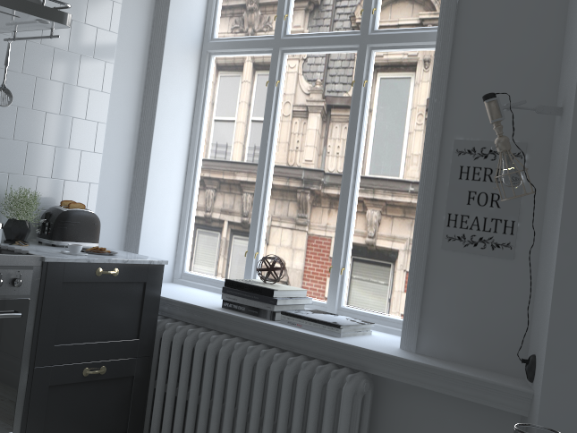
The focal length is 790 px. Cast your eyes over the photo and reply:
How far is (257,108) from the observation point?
4.45 m

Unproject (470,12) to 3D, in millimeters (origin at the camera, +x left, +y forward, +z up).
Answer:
(-759, 3299, 848)

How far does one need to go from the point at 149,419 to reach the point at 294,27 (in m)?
2.20

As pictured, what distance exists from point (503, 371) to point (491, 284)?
33 cm

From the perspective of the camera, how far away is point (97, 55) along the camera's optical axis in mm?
4208

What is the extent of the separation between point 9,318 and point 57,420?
564 millimetres

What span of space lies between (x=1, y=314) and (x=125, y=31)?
6.04ft

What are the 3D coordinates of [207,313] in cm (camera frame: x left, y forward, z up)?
(39, 389, -47)

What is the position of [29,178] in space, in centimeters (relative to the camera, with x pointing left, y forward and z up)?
(131, 396, 19)

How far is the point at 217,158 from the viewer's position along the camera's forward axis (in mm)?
4614

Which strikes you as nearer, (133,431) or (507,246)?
(507,246)

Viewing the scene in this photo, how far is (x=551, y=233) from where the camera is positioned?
114 inches

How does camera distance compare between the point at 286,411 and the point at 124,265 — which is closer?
the point at 286,411

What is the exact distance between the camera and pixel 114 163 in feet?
14.4

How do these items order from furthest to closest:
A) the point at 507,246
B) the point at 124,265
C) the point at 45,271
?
the point at 124,265 > the point at 45,271 > the point at 507,246

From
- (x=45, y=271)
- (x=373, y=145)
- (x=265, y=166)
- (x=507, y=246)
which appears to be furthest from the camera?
(x=265, y=166)

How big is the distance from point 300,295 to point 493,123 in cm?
139

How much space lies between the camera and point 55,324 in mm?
3454

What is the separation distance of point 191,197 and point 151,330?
1.04 metres

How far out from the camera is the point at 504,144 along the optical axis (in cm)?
291

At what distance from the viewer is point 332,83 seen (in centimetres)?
415

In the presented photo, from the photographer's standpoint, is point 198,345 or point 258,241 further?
point 258,241

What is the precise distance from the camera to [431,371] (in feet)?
10.3
